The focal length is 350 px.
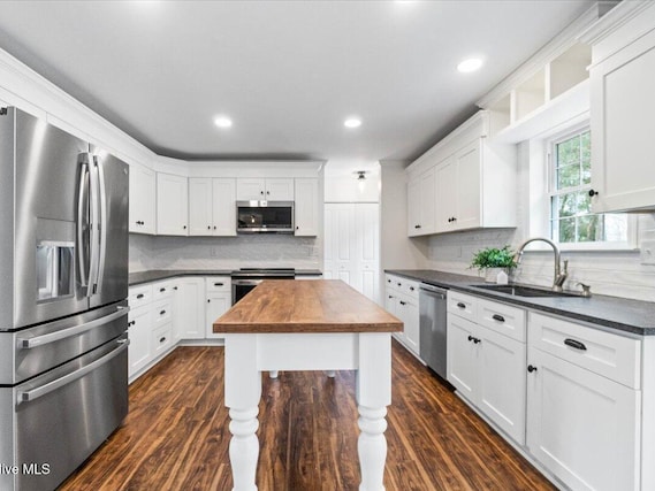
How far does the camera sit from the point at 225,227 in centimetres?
466

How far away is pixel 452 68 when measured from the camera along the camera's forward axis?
8.18 feet

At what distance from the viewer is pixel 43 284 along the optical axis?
5.04 ft

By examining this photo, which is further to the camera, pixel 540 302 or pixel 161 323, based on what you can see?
pixel 161 323

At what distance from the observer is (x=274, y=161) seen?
474cm

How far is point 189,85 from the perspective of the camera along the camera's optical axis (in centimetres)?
267

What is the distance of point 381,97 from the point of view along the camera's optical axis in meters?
2.93

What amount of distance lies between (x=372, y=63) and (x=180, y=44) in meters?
1.26

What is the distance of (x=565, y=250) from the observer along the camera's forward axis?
2.49 meters

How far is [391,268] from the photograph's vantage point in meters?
5.15

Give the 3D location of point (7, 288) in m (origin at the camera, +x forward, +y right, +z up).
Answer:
(1.37, -1.32, -0.18)

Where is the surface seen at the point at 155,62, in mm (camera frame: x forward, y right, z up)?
(2317, -1175, 1251)

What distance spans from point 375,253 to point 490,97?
13.3ft

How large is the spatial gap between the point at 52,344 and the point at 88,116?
214cm

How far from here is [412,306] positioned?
3.78 m

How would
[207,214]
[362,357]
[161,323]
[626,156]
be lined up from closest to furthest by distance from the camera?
[362,357] → [626,156] → [161,323] → [207,214]

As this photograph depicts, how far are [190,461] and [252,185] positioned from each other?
3.45 metres

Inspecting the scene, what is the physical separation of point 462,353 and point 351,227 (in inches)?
165

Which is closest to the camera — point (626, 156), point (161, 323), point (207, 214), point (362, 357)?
point (362, 357)

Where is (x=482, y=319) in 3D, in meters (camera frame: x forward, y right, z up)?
(2.38, 1.05, -0.50)

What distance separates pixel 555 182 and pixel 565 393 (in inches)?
71.1

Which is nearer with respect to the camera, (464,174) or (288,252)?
(464,174)

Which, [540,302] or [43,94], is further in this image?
[43,94]
